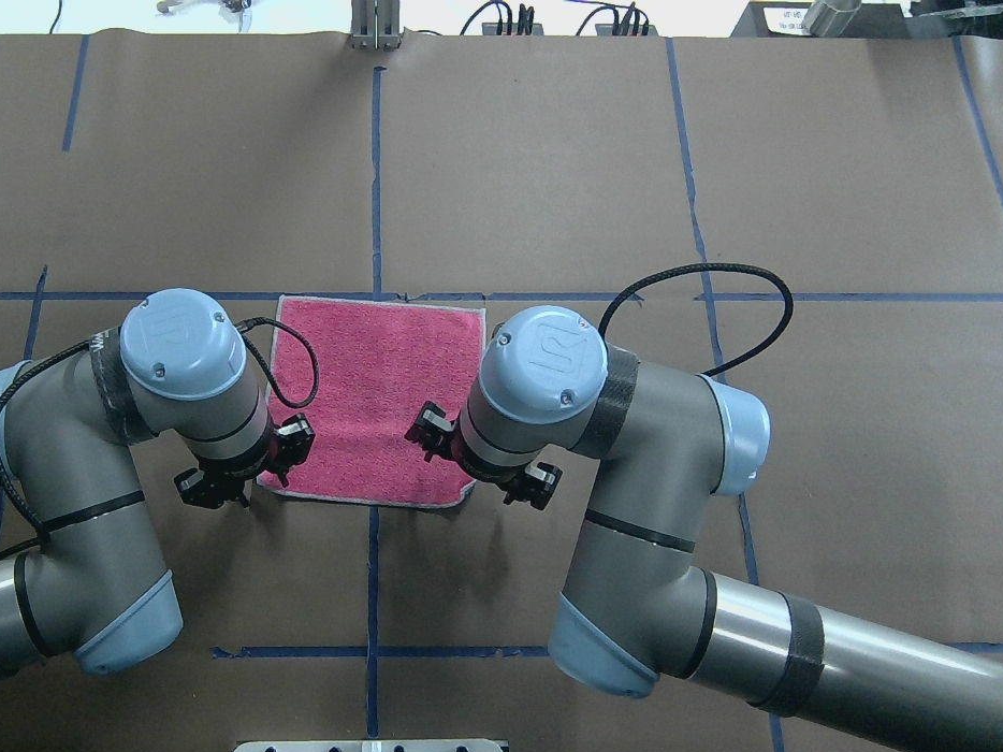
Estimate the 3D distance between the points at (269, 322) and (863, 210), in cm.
75.4
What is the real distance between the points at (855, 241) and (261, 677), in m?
0.866
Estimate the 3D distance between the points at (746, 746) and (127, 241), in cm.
87.3
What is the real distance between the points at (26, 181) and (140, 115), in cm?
16.7
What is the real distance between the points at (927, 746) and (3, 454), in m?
0.621
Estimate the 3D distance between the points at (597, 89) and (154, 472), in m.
0.757
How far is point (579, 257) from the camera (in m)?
0.923
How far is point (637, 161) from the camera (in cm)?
97.4
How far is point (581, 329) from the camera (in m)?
0.487
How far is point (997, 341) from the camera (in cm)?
88.9
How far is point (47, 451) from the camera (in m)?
0.502
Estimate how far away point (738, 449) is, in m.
0.490
